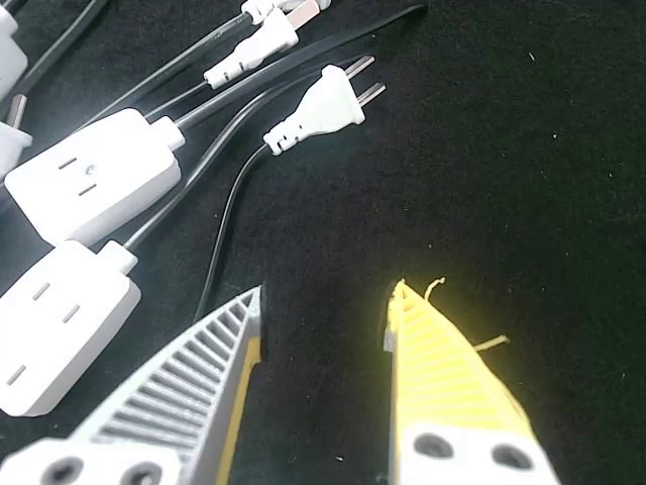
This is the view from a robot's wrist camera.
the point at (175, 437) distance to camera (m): 0.07
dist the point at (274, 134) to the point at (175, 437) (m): 0.12
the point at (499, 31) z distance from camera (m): 0.22
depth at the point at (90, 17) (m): 0.19
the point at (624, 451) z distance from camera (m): 0.16
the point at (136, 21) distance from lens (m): 0.20
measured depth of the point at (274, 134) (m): 0.18
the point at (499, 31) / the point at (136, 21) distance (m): 0.16
